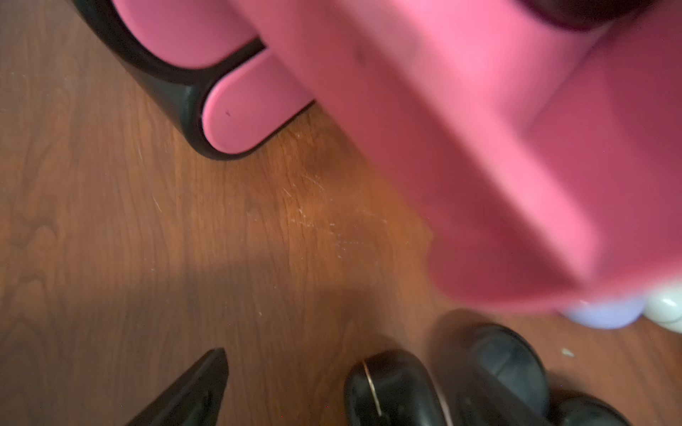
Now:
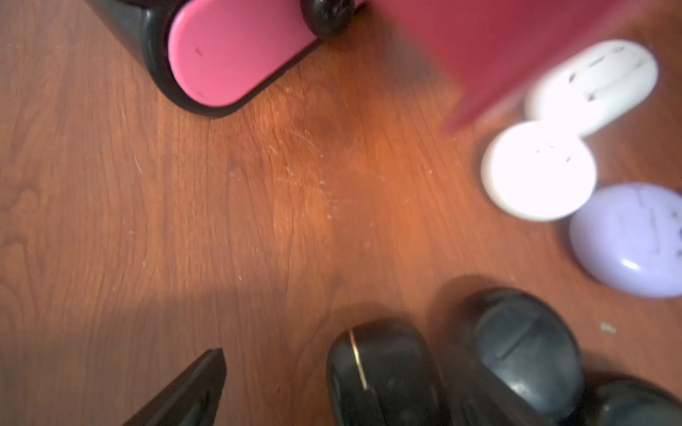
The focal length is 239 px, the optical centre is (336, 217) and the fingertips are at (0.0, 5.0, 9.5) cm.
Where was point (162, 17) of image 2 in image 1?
[200, 90]
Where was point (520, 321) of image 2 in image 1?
[501, 352]
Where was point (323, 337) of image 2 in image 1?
[338, 368]
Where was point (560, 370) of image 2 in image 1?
[532, 391]
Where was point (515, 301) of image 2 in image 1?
[497, 335]
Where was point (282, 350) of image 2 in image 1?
[301, 380]
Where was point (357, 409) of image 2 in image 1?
out of view
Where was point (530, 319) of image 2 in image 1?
[508, 351]
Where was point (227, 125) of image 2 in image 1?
[243, 167]
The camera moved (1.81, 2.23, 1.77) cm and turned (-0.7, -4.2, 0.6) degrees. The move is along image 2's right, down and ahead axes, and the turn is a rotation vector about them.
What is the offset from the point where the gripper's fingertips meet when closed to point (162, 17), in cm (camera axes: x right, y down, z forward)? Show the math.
Same point in image 1: (200, 90)
Lens distortion: small
Corrected for the turn = (200, 90) rotated by (0.7, 4.2, -0.6) degrees = (220, 92)
Disparity in y = 92 − 17 = 75 px
Pixels from centre = 92 − 217 = -125 px
Depth = (focal length × move down − pixels from centre × move ahead) ÷ disparity = (239 × 2.23 − (-125) × 1.77) ÷ 75 = (532.97 − (-221.25)) ÷ 75 = 754.22 ÷ 75 = 10.1 cm
Right of the camera ≈ -7.3 cm
Down from the camera ≈ -8.0 cm
Offset = (right, down, depth) − fingertips = (-7.3, -8.0, 10.1) − (0.0, 5.0, 9.5) = (-7.3, -13.0, 0.6) cm
Between the fingers? no
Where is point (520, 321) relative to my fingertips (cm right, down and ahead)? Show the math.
Same point in image 1: (501, 352)
Lens distortion: small, but non-square pixels can throw off triangulation
Depth ≈ 10.1 cm
Right of the camera ≈ 7.8 cm
Down from the camera ≈ 4.1 cm
Offset = (right, down, depth) − fingertips = (7.8, 4.1, 10.1) − (0.0, 5.0, 9.5) = (7.8, -0.9, 0.6) cm
Between the fingers? no
